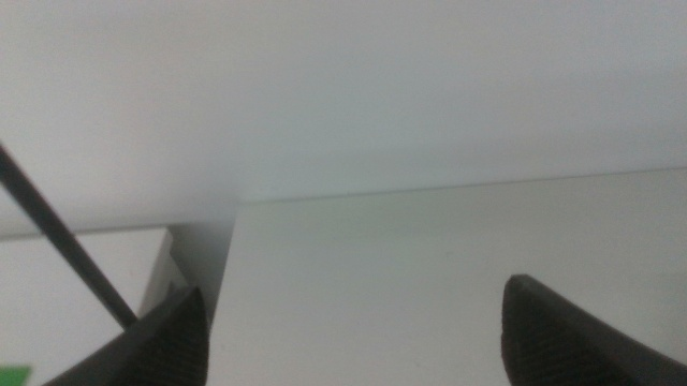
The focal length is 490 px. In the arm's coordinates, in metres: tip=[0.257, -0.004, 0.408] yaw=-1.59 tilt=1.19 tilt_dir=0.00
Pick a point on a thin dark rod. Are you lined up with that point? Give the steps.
Thin dark rod: pixel (64, 247)
Where the gripper would land if lowered vertically: below the picture
Offset right in the picture: about -0.272 m
Offset up in the picture: about 0.229 m
Picture right, in the arm's axes = (cos(yaw), sin(yaw)) = (cos(-1.59), sin(-1.59)) = (-0.019, -1.000)
Picture up, in the arm's axes = (-sin(yaw), cos(yaw)) = (1.000, -0.019)
Move = offset right * picture right + offset up * picture up = -0.272 * (-0.019, -1.000) + 0.229 * (1.000, -0.019) = (0.234, 0.268) m
New position = tip + move = (0.257, -0.004) + (0.234, 0.268) = (0.491, 0.264) m
Distance to move = sqrt(0.234^2 + 0.268^2) = 0.356 m
Lined up (within 0.02 m)? 0.356 >= 0.02, so no
